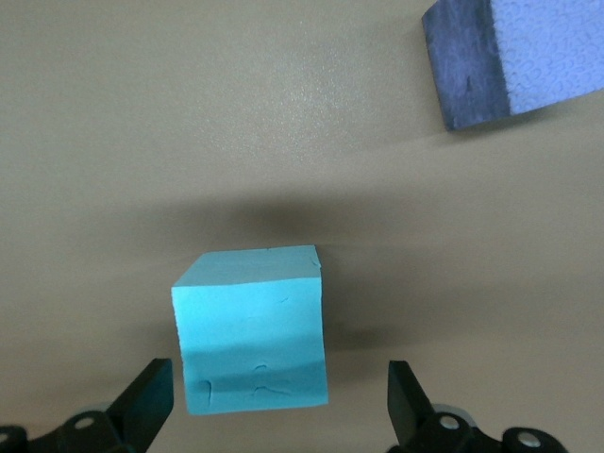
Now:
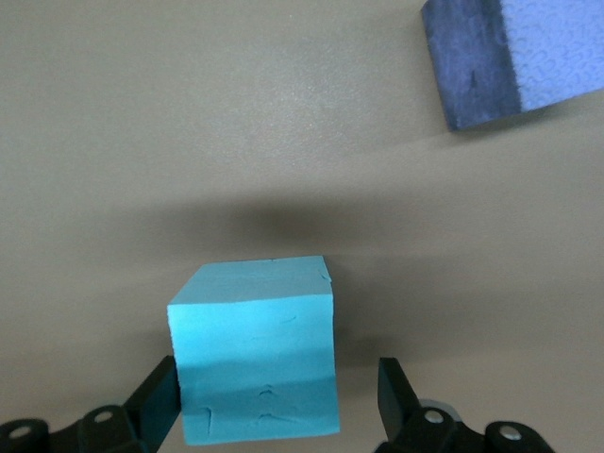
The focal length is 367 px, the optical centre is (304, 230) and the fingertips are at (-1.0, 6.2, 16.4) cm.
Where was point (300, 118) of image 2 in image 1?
[308, 117]
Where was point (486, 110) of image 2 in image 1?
[480, 113]
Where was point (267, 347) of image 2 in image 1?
[261, 325]
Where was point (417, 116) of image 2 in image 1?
[417, 116]
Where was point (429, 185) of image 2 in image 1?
[427, 181]
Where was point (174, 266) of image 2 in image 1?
[177, 255]
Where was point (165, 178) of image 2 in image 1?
[182, 172]
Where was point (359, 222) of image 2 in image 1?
[358, 215]
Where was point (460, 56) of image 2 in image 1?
[456, 62]
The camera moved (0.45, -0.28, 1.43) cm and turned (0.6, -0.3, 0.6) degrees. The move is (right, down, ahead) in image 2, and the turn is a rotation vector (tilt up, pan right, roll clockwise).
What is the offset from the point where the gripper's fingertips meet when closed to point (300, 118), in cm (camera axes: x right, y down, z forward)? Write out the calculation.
Same point in image 1: (308, 117)
Lens distortion: small
With the camera's turn undone = (308, 117) rotated by (-0.6, 0.3, -0.6) degrees = (309, 121)
Shift in x = 309 - 300 = 9 px, too small to triangulate
Depth by eye ≈ 17.9 cm
Right of the camera = (x - centre x) · depth / focal length = (300 - 304) · 17.9 / 367 = -0.2 cm
Down from the camera = (y - centre y) · depth / focal length = (118 - 230) · 17.9 / 367 = -5.5 cm
From the fingertips = (right, down, depth) - fingertips = (-0.2, -5.5, 17.9) - (-1.0, 6.2, 16.4) = (0.8, -11.7, 1.5) cm
Between the fingers? no
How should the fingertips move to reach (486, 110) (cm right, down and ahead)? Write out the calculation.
Same point in image 1: (480, 113)
Lens distortion: small
With the camera's turn undone = (480, 113) rotated by (-0.6, 0.3, -0.6) degrees = (481, 115)
Shift in x = 481 - 486 = -5 px, too small to triangulate
Depth by eye ≈ 14.6 cm
Right of the camera = (x - centre x) · depth / focal length = (486 - 304) · 14.6 / 367 = 7.2 cm
Down from the camera = (y - centre y) · depth / focal length = (110 - 230) · 14.6 / 367 = -4.8 cm
From the fingertips = (right, down, depth) - fingertips = (7.2, -4.8, 14.6) - (-1.0, 6.2, 16.4) = (8.2, -11.0, -1.8) cm
Between the fingers? no
